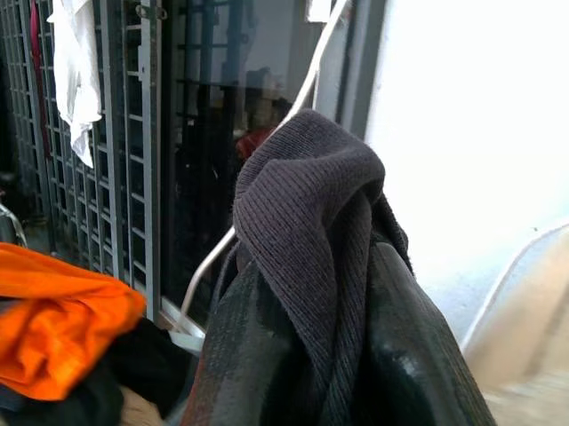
camera to the surface at (546, 101) distance pls
Give it in inches. No need to be exact. Return JSON.
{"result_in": 18}
what depth is the surface at (33, 372) at
Give it in inches. No need to be exact. Return JSON.
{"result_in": 11}
How much greater is the camera distance to the surface at (112, 383) than to the surface at (388, 263)? Give it in inches. No need to be exact. Return JSON.
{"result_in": 10}
What's the as-the-crow-flies distance from the surface at (471, 271) to the surface at (112, 383)? Give it in inches. No need to be exact. Return JSON.
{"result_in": 19}
What's the camera's distance to the surface at (471, 271)? Give it in inches. No need to be exact. Return JSON.
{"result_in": 21}
closer one? the surface at (406, 119) / the surface at (29, 309)
Return JSON.
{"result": "surface at (29, 309)"}
